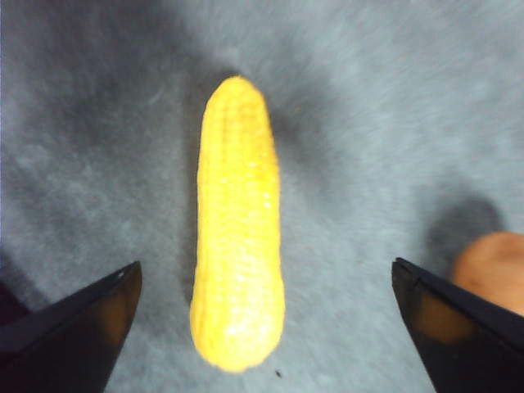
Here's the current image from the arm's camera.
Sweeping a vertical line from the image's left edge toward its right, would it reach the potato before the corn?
no
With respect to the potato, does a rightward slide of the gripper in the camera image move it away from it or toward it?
toward it
